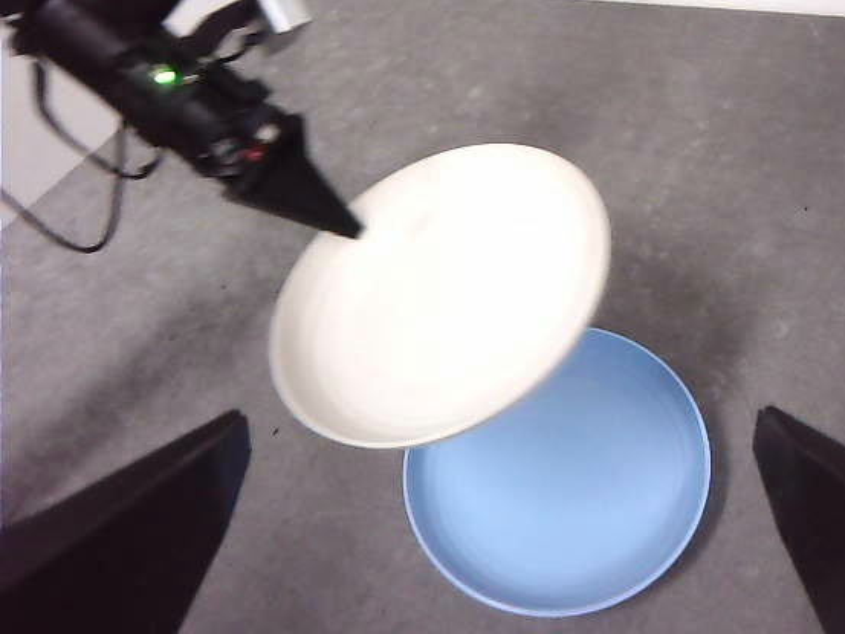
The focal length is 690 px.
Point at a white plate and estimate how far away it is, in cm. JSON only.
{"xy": [445, 298], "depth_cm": 38.1}
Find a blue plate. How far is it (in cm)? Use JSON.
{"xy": [581, 498], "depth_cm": 44.6}
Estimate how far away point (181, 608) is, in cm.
10.3
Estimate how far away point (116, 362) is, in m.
0.61
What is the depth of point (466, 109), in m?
0.75
